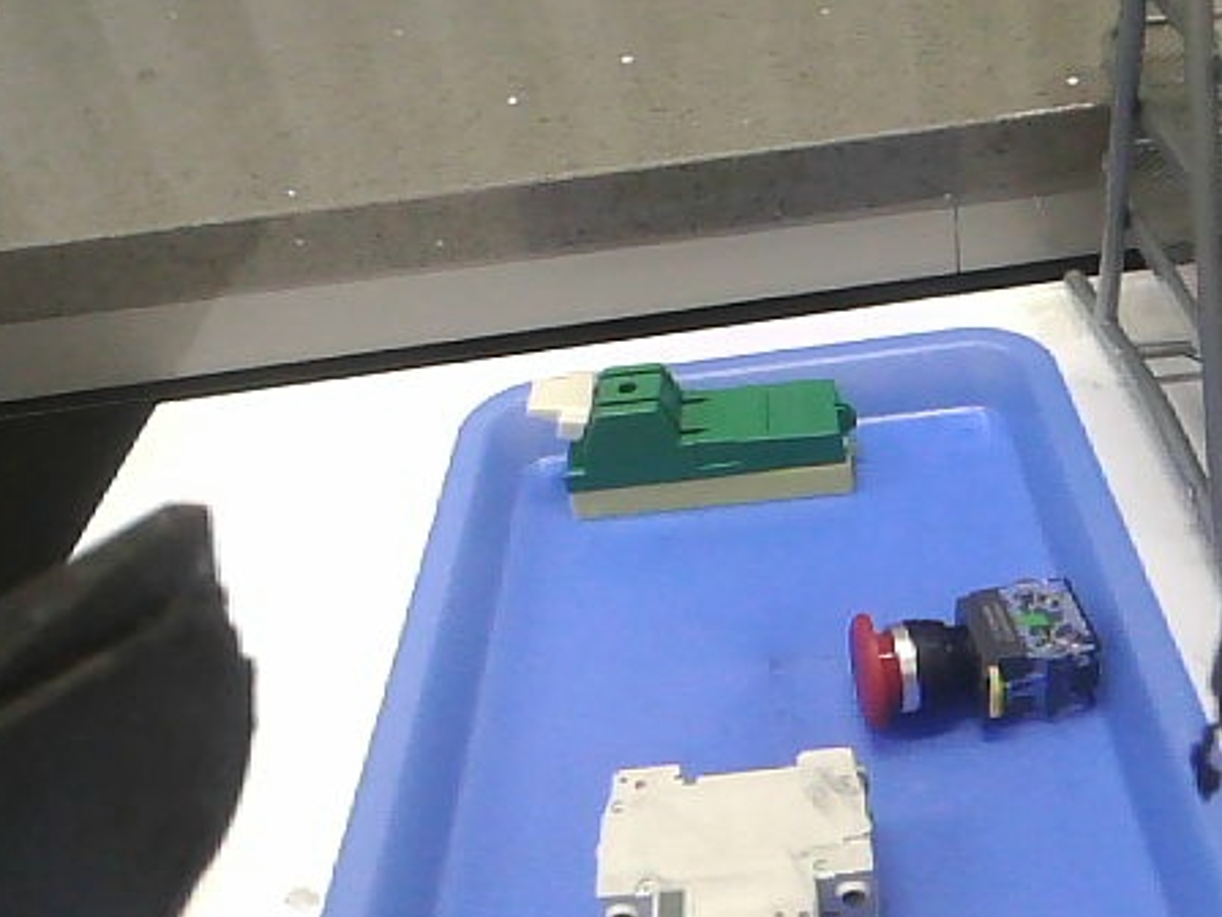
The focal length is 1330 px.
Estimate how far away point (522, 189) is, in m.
0.643
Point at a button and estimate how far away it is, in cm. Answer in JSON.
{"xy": [980, 656], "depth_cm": 42.7}
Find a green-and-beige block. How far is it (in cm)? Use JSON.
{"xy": [707, 446], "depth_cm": 54.2}
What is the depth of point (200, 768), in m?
0.090
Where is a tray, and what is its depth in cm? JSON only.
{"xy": [505, 618], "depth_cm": 51.3}
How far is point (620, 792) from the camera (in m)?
0.391
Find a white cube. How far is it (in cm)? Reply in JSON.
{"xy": [735, 874], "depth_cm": 36.2}
